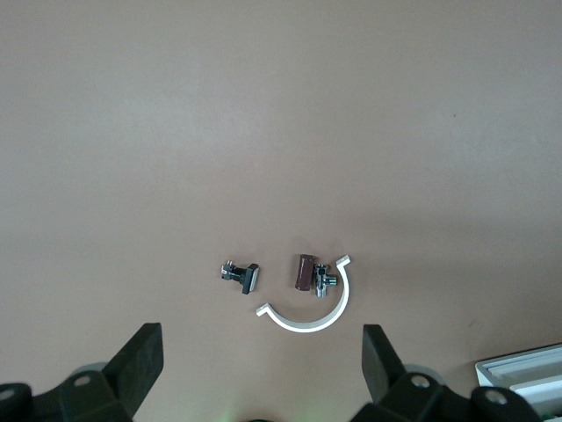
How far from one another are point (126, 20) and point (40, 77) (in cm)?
18.4

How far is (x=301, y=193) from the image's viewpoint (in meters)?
0.611

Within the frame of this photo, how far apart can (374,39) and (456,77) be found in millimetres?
153

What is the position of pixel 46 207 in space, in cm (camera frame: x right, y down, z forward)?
(-44.5, -1.4, 63.1)

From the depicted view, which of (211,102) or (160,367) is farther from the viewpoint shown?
(211,102)

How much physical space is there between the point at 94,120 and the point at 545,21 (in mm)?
781

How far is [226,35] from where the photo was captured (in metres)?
0.573

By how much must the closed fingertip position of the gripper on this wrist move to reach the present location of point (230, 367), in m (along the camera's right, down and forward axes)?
(-0.095, 0.240, 0.504)

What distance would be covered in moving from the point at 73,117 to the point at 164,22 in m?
0.233

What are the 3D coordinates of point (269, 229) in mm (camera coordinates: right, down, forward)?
(-27, 26, 623)

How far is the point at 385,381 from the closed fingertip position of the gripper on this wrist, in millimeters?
66

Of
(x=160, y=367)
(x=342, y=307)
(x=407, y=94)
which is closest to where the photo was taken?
(x=160, y=367)

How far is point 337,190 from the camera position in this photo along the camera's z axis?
1.992 ft

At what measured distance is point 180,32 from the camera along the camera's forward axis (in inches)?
22.61

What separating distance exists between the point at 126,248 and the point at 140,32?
15.11 inches

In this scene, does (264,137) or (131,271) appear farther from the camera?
(131,271)

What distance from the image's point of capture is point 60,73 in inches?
23.31

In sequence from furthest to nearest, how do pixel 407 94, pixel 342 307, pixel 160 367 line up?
pixel 342 307
pixel 407 94
pixel 160 367

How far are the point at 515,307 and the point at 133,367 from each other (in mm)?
713

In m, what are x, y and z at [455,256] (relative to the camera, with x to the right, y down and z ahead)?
(0.313, 0.076, 0.618)

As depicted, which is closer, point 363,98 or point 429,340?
point 363,98

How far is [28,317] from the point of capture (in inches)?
26.25

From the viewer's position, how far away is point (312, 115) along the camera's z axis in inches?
23.18

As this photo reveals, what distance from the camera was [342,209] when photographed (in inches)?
24.11

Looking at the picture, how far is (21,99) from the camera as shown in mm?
601

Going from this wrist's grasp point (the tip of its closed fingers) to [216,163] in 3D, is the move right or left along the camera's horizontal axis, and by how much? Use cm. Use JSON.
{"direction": "left", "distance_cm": 11.0}

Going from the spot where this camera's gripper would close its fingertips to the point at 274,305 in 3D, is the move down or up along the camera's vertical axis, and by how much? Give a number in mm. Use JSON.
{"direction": "down", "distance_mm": 109}
